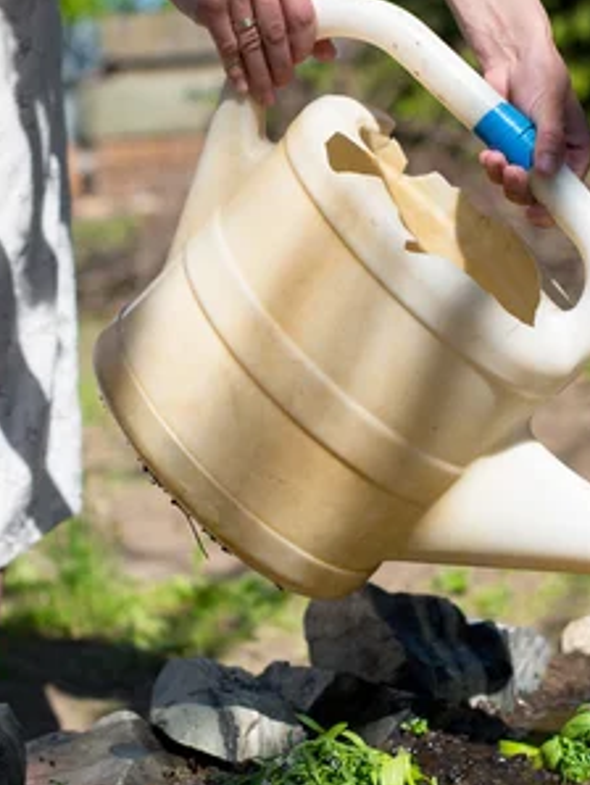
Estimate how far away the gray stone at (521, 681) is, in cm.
227.9
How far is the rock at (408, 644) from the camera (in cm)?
218.8
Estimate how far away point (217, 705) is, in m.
1.953
